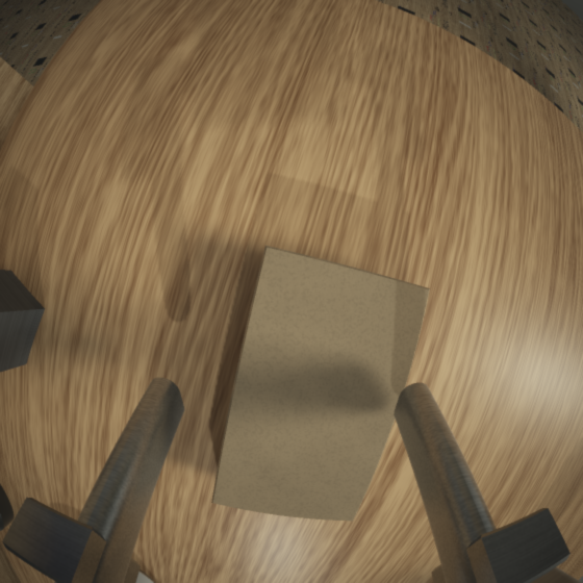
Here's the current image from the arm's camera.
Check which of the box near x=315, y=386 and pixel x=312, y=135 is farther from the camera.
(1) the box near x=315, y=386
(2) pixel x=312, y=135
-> 2
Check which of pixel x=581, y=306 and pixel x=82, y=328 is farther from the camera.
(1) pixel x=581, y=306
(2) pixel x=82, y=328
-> 1
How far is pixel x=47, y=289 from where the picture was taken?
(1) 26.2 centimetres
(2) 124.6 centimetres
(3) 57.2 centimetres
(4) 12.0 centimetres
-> 4
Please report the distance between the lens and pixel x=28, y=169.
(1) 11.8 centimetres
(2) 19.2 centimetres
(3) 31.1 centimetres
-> 1
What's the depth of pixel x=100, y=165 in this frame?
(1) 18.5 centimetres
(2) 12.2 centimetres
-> 2
